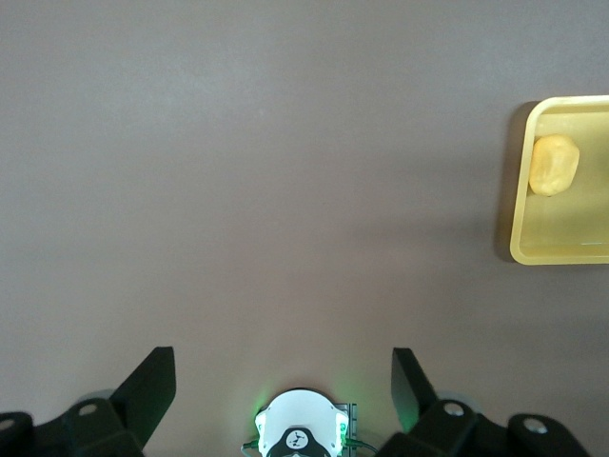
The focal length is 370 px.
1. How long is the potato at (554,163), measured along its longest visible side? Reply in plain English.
3.6 in, roughly.
